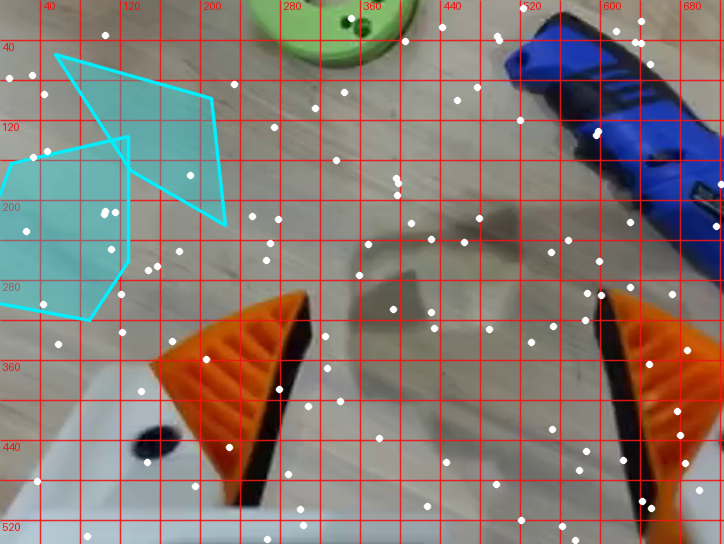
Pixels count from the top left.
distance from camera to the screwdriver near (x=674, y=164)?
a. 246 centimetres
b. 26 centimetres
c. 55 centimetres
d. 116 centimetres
b
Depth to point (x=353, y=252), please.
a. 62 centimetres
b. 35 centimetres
b
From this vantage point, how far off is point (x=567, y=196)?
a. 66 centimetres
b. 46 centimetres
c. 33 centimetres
c
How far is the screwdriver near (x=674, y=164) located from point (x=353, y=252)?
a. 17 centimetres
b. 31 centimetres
a
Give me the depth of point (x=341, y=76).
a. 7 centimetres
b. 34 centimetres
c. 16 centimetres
b
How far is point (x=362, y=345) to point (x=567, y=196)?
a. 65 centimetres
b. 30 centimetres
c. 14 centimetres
c
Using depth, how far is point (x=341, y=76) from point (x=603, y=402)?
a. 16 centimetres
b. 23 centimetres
b
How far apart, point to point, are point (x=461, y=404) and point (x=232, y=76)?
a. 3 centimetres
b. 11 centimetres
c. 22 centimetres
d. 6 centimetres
c
